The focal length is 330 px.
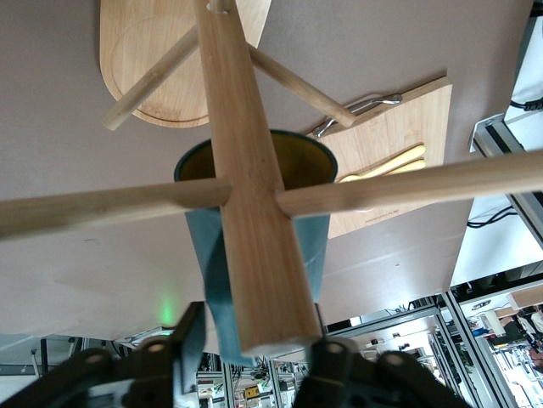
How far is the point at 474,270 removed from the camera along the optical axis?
1.32 m

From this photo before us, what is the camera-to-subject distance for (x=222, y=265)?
0.466 feet

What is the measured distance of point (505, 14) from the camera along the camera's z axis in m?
0.35

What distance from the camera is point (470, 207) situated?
775 millimetres

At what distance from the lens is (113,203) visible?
0.09 meters

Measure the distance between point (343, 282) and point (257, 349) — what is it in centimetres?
103.8

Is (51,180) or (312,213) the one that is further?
(51,180)

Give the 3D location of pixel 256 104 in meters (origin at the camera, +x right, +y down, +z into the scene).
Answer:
(-0.007, -0.042, 0.135)

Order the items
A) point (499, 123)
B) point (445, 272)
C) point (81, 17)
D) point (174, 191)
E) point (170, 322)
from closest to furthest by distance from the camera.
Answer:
1. point (174, 191)
2. point (81, 17)
3. point (499, 123)
4. point (170, 322)
5. point (445, 272)

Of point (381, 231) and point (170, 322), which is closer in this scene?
point (381, 231)

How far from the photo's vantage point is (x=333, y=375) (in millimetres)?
97

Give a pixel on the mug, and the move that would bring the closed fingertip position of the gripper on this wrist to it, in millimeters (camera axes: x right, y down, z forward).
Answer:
[307, 164], offset (27, -83, -4)

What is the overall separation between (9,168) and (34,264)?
27.6 cm

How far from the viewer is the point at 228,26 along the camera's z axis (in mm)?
160

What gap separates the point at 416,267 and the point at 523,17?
2.865 ft

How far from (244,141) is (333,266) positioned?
849mm

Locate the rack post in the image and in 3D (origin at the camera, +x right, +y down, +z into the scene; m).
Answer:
(246,187), at (-0.009, -0.007, 0.110)

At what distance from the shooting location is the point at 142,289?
0.79 m

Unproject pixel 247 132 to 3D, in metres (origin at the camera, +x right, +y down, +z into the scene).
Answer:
(-0.010, -0.028, 0.123)
